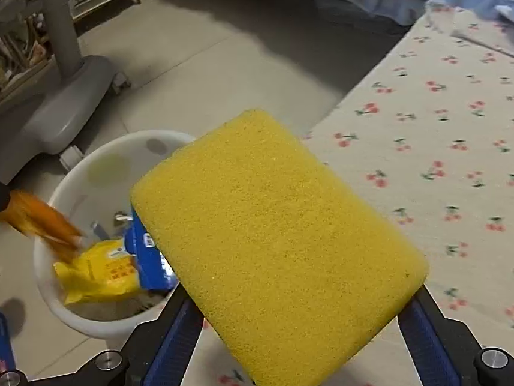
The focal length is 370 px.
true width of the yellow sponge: 5.5 centimeters
